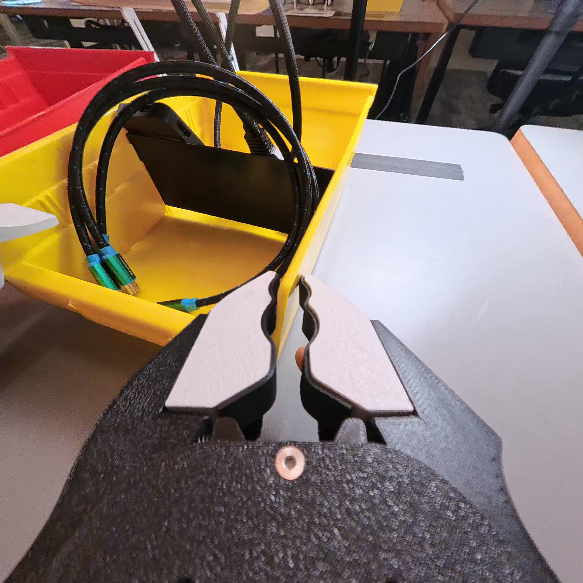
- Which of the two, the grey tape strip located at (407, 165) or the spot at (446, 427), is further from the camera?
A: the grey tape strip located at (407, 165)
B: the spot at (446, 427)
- A
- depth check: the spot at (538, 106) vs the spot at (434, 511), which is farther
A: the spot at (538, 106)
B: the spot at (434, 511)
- A
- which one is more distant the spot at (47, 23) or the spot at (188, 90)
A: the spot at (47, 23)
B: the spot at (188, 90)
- A
